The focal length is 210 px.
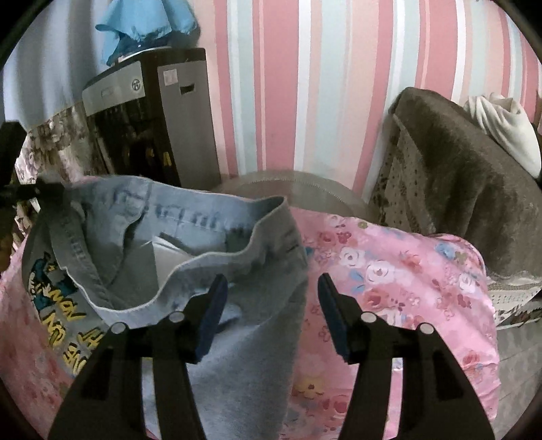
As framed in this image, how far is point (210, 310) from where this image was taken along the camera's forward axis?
0.081 meters

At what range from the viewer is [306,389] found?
0.452 feet

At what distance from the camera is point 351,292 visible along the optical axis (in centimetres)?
21.0

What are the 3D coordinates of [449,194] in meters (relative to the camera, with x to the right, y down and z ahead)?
(0.295, -0.047, 0.249)

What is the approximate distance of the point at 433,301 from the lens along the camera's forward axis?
18.1 centimetres

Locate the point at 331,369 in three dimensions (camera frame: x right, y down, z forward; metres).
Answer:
(0.055, 0.135, 0.150)

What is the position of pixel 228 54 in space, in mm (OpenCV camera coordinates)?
(-146, -574, 528)

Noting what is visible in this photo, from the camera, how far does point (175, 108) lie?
505 millimetres

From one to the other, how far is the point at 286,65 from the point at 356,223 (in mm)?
557

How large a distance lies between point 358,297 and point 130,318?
214 mm

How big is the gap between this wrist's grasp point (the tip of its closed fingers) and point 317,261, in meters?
0.130

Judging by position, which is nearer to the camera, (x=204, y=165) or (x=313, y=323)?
(x=313, y=323)

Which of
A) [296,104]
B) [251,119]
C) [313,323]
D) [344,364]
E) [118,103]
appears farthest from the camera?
[251,119]

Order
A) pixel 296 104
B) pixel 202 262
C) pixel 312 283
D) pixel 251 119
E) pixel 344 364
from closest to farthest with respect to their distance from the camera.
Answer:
1. pixel 202 262
2. pixel 344 364
3. pixel 312 283
4. pixel 296 104
5. pixel 251 119

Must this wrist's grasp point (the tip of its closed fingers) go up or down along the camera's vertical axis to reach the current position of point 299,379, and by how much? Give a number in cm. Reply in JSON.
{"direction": "down", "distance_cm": 10.4}

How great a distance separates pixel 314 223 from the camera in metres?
0.293

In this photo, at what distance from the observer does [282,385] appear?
0.117 m

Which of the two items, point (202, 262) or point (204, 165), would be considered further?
point (204, 165)

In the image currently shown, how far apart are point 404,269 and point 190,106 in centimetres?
71.3

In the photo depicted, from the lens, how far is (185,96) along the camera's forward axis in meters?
0.531

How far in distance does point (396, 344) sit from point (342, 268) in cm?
18.2

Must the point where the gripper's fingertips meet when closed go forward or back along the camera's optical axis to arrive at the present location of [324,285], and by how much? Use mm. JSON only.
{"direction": "back", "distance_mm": 30}

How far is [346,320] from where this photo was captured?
0.072 meters

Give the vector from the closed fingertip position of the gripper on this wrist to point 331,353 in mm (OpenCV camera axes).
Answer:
(56, 87, 33)

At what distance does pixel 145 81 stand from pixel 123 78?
83 millimetres

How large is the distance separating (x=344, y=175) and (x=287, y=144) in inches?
9.64
